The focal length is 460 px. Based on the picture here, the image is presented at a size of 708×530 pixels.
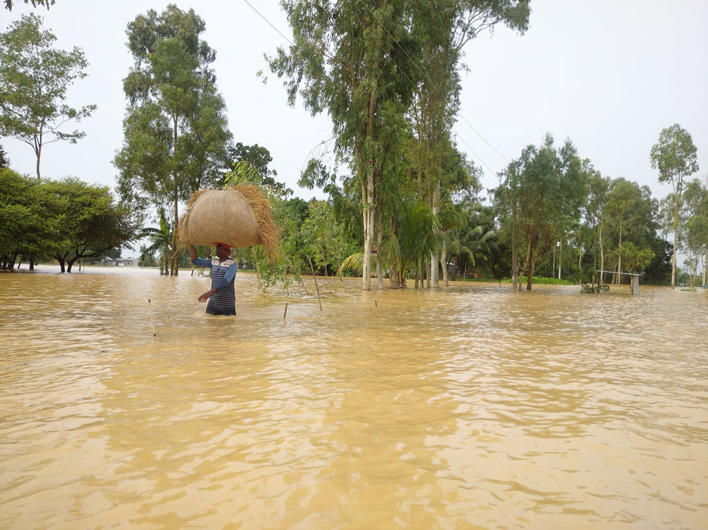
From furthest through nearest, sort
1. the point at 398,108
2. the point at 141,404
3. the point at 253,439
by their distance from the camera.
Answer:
the point at 398,108
the point at 141,404
the point at 253,439

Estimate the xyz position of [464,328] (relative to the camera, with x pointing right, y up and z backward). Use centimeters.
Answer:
(216, -123, -901)

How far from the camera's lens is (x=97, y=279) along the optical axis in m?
23.7

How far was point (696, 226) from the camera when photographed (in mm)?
39625

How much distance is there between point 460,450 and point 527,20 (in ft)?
90.8

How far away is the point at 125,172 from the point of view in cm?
3133

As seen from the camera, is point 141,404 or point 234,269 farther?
point 234,269

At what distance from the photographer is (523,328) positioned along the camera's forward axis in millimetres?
9250

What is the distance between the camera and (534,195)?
88.0 feet

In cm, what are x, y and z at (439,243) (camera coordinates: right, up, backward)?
(456, 113, -2475)

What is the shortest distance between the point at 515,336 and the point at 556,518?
20.1 ft

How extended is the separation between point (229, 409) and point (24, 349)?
12.1ft

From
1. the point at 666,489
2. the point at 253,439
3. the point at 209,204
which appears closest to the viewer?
the point at 666,489

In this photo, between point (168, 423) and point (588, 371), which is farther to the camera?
point (588, 371)

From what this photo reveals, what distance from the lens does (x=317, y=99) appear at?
20750 mm

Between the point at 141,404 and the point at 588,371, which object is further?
the point at 588,371

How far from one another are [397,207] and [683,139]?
103 ft

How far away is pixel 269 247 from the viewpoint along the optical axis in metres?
9.80

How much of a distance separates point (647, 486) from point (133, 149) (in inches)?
1323

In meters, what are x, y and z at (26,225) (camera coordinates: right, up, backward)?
(-17.53, 2.09, -24.81)

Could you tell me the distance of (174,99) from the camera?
30734 millimetres

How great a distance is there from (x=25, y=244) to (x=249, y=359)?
26.0 meters

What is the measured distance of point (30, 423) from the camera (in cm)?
324
